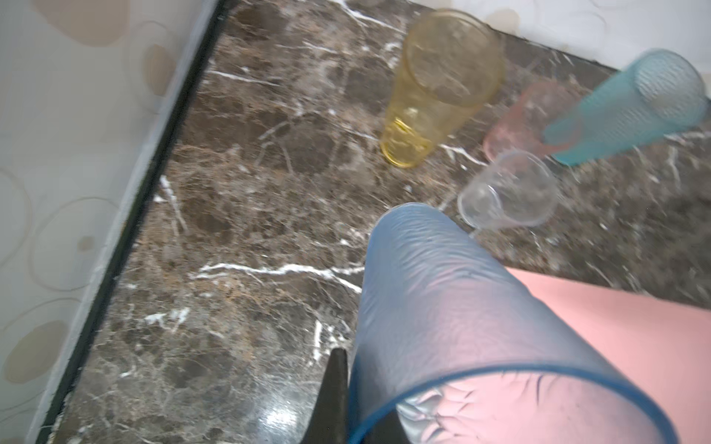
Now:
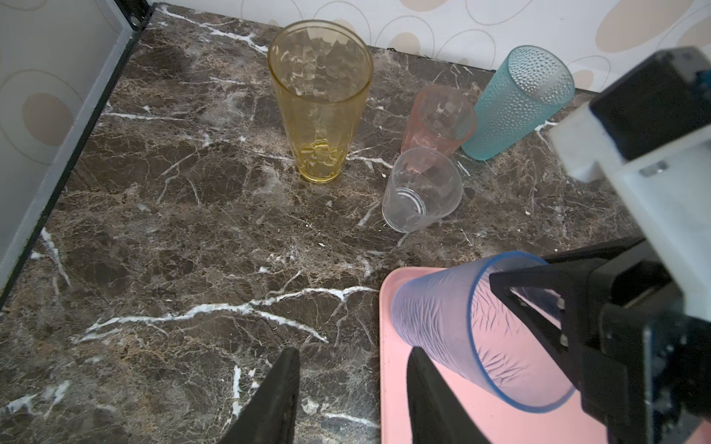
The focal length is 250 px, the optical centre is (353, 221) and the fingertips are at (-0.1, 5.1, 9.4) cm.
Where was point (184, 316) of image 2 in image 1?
[277, 271]
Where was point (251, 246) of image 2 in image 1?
[334, 218]
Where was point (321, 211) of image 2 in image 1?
[400, 195]
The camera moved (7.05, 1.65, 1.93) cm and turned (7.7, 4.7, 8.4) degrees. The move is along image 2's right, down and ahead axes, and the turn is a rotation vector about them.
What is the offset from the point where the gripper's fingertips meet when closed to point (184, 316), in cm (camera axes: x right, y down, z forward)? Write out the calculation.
In image 1: (277, 271)
Lens distortion: small
With the camera's turn undone = (277, 271) rotated by (-7.7, -4.7, -8.4) degrees = (262, 322)
Shift in x = 262 − 184 = 78 px
Pixels from centre = 262 − 353 = -91 px
Depth = (focal length × move right − pixels from centre × move ahead) / shift = (250 × 7.05 − (-91) × 1.93) / 78 = (1762.5 − (-175.63)) / 78 = 1938.13 / 78 = 24.8 cm
Right of the camera ≈ -16.7 cm
Down from the camera ≈ 8.8 cm
From the fingertips = (right, down, depth) − fingertips = (-16.7, 8.8, 24.8) − (-0.1, 5.1, 9.4) = (-16.6, 3.7, 15.4) cm
Between the fingers? no
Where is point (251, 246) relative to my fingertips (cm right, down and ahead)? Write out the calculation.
In image 1: (334, 218)
Lens distortion: small
With the camera's turn undone = (334, 218) rotated by (-7.7, -4.7, -8.4) degrees = (315, 256)
Shift in x = 315 − 251 = 64 px
Pixels from centre = 315 − 353 = -38 px
Depth = (focal length × move right − pixels from centre × move ahead) / shift = (250 × 7.05 − (-38) × 1.93) / 64 = (1762.5 − (-73.34)) / 64 = 1835.84 / 64 = 28.7 cm
Right of the camera ≈ -11.7 cm
Down from the camera ≈ 2.6 cm
From the fingertips = (right, down, depth) − fingertips = (-11.7, 2.6, 28.7) − (-0.1, 5.1, 9.4) = (-11.6, -2.5, 19.3) cm
Between the fingers? no
